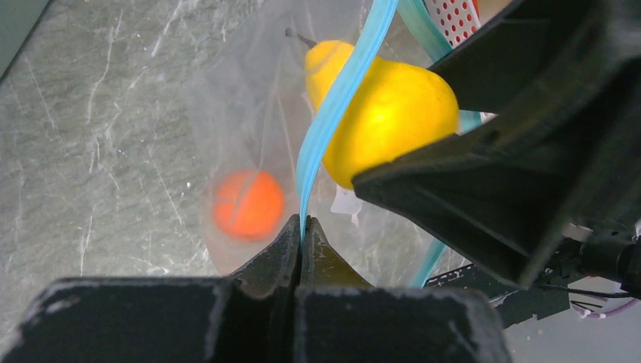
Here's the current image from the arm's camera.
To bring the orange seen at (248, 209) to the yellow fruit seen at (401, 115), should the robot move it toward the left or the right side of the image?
Right.
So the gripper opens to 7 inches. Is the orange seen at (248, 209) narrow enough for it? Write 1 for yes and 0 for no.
1
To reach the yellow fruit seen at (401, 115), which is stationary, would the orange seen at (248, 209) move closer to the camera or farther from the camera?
Closer.
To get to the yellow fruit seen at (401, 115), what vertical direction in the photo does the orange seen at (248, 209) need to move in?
Up.
